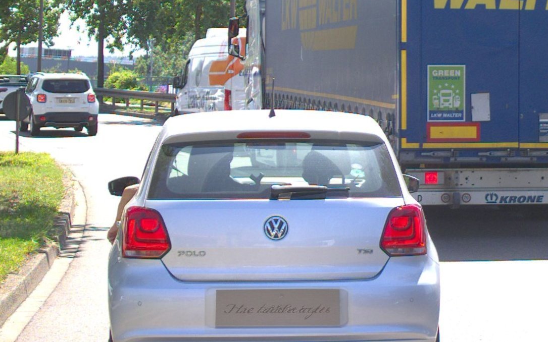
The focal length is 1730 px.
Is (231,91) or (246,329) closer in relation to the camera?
(246,329)

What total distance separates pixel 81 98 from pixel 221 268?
1519 inches

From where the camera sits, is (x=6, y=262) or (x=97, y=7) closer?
(x=6, y=262)

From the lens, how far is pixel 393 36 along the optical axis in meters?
19.0

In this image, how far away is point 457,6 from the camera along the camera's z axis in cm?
1770

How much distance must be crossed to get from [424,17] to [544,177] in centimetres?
222

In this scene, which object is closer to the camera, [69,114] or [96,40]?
[69,114]

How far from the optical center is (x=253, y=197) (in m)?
9.54

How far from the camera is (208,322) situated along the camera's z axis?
8061 millimetres

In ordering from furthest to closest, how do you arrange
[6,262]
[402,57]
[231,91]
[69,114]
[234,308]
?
[69,114] → [231,91] → [402,57] → [6,262] → [234,308]

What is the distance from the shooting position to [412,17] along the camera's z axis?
17.3 meters

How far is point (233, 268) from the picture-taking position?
8124mm

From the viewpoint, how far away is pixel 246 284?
812 centimetres

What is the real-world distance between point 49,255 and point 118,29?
57.9 metres

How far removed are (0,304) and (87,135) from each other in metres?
33.2

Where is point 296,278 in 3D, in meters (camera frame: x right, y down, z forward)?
(0.11, 0.51, 8.27)

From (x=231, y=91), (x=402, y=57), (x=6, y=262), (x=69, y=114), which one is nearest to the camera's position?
(x=6, y=262)

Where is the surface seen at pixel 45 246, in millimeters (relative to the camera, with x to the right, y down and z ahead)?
(-1989, 655, 15194)

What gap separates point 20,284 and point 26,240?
281 cm

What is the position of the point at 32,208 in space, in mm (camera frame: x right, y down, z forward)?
(-2786, 427, 20116)

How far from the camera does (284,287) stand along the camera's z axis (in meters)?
8.10

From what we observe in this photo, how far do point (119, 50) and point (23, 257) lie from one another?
57.0m

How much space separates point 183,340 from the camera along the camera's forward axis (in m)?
8.09
